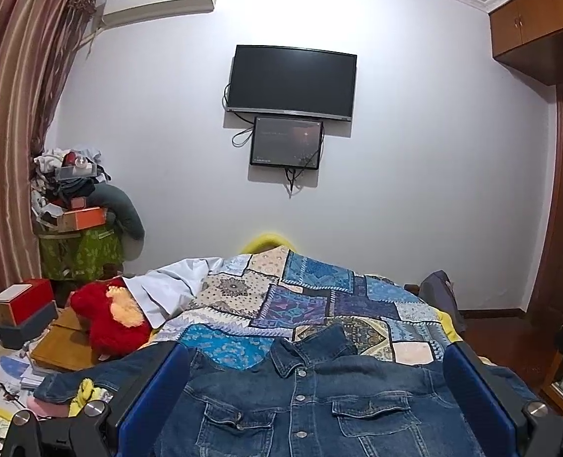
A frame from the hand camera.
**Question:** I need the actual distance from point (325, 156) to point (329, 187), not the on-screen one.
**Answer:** distance from point (325, 156) to point (329, 187) is roughly 0.19 metres

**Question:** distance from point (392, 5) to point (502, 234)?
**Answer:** A straight line from point (392, 5) to point (502, 234) would be 1.88 metres long.

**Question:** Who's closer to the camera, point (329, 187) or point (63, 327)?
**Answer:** Of point (329, 187) and point (63, 327), the one in front from the camera's view is point (63, 327).

